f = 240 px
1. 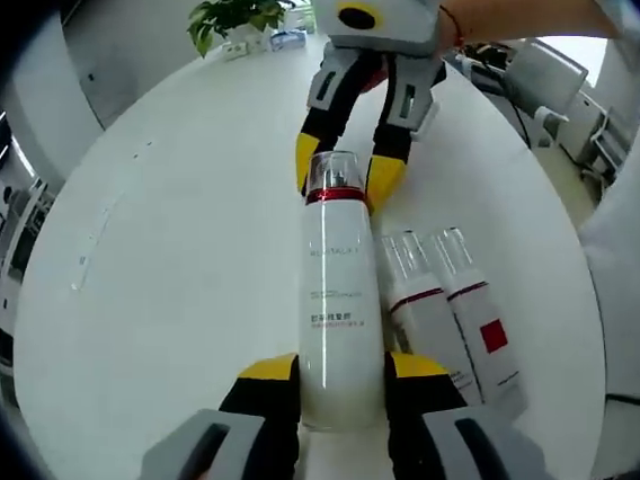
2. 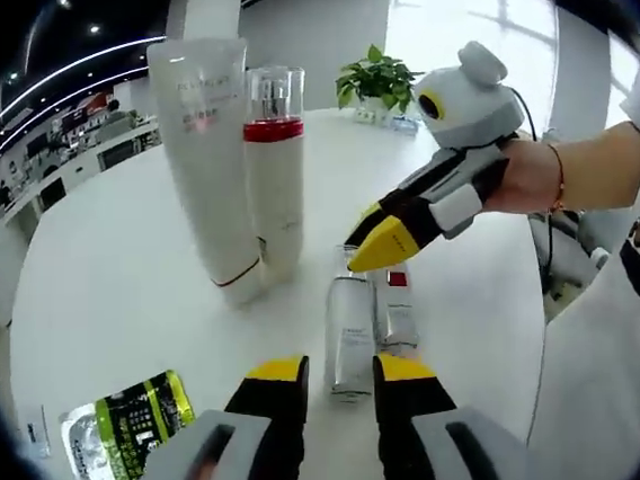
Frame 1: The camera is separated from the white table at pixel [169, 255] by 18 centimeters.
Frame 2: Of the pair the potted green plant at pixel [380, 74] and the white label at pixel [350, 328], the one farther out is the potted green plant.
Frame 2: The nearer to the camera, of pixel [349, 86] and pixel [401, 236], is pixel [401, 236].
